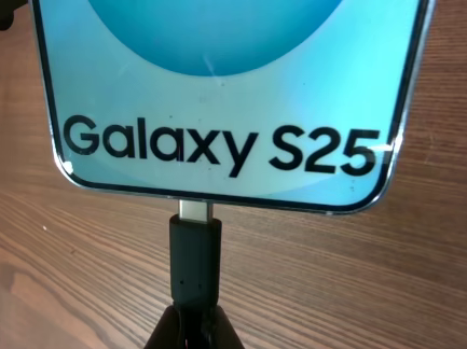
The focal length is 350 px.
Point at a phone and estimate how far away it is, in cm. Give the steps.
Location: (228, 101)
Edge pixels: (49, 106), (408, 106)
Size in the image = 408 - 49 = 359 px
True size ≈ 6.9 cm
Distance = focal length · true size / size in the image = 350 · 6.9 / 359 = 6.7 cm
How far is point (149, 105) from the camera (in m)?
0.068
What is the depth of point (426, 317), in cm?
22.4
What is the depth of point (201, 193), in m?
0.073
